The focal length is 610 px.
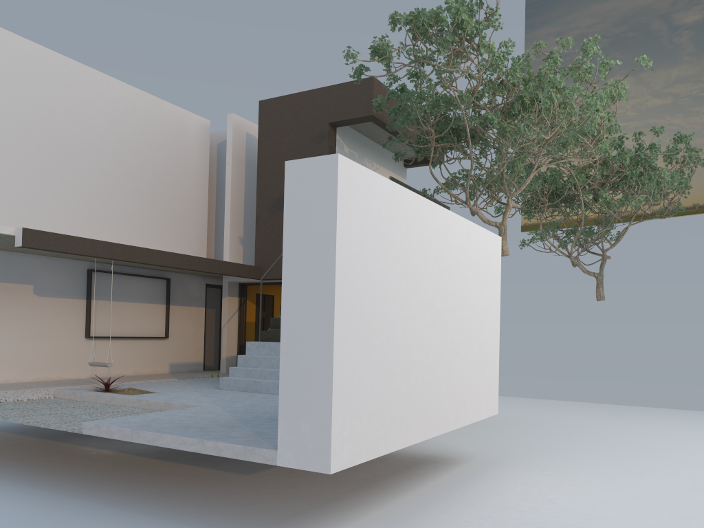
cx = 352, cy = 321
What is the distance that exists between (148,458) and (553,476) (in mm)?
5071

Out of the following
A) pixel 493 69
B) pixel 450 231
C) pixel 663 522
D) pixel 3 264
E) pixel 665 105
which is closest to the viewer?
pixel 663 522

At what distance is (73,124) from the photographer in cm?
1103

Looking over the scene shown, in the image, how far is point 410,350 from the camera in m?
5.63

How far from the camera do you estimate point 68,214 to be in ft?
36.0

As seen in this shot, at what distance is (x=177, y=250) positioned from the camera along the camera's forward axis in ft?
43.4

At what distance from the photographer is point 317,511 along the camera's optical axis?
223 inches

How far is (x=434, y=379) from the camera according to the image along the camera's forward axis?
6132mm

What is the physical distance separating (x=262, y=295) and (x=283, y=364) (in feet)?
33.0

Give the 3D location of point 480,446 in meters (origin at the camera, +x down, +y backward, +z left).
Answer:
(1.89, -9.18, -1.95)

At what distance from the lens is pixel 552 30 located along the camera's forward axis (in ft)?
71.4

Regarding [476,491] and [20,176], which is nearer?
[476,491]

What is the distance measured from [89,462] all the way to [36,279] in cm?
444

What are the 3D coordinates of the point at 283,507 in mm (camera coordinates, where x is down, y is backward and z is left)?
(1770, -5766, 650)

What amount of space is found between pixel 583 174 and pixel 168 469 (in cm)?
1175

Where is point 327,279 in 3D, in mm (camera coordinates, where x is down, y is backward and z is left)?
(-310, -4494, 181)

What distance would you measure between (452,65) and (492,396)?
15.3 feet

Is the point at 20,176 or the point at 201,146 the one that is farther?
the point at 201,146

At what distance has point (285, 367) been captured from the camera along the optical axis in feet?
15.3

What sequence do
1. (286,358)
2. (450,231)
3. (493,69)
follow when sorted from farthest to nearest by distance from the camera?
(493,69), (450,231), (286,358)

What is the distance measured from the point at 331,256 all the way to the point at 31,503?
3801mm

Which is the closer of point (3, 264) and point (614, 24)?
point (3, 264)

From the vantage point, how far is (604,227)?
15.8 meters
